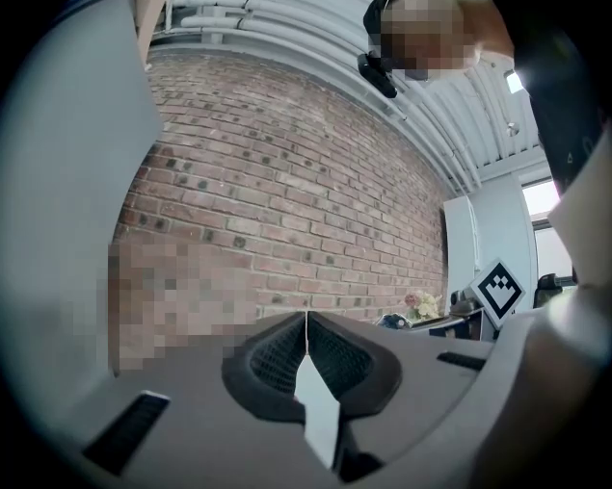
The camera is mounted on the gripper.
I wonder if pixel 393,276 is further away from the camera than pixel 439,225. Reply YES or NO.
NO.

How much distance lies between pixel 377,134 and pixel 328,360, point to point?
Around 1431 millimeters.

Now determine: pixel 429,221 or pixel 392,218, which is farther from the camera?
Pixel 429,221.

what depth is pixel 397,124 at
Around 1146 millimeters.

From the camera's point of view, is pixel 328,360 more than 32 millimeters away? Reply YES or NO.
YES.

How far is pixel 429,221 from pixel 393,276?
Around 792 millimeters.

depth of pixel 377,134
Around 950 millimeters.

In the actual world, pixel 397,124 is how far from pixel 392,218?
Around 1244 millimeters.

